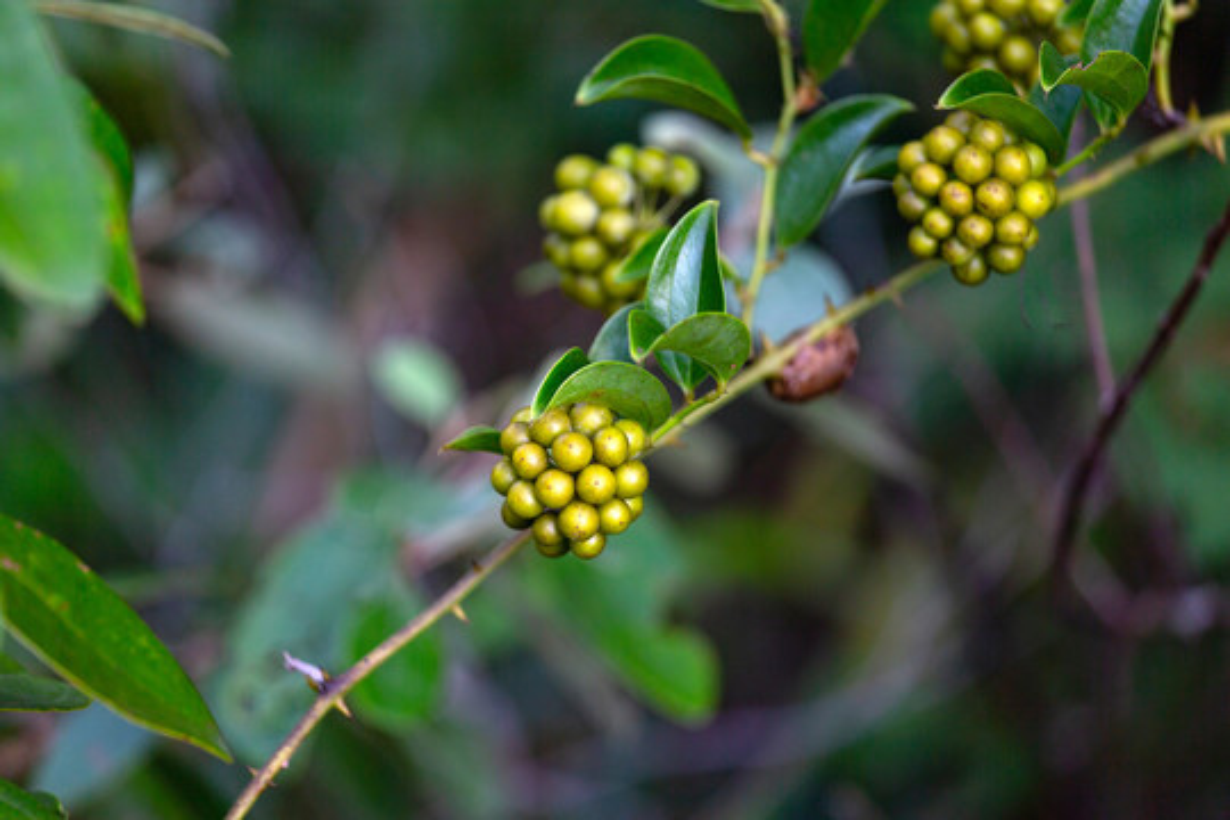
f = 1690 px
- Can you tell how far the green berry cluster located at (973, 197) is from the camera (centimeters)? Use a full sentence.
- The z-distance from the camera to the green berry cluster located at (973, 197) is 31.8cm.
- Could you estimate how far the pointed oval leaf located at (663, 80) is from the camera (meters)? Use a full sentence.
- In camera coordinates, the pointed oval leaf located at (663, 80) has a depth of 0.331m.
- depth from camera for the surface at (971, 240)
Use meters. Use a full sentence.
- In this image, the depth of the surface at (971, 240) is roughly 0.320m.
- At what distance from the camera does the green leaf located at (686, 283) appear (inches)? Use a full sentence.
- From the lens, the green leaf located at (686, 283) is about 12.3in away.
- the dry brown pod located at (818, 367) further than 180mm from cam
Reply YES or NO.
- YES.
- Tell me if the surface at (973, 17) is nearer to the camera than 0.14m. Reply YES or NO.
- NO.
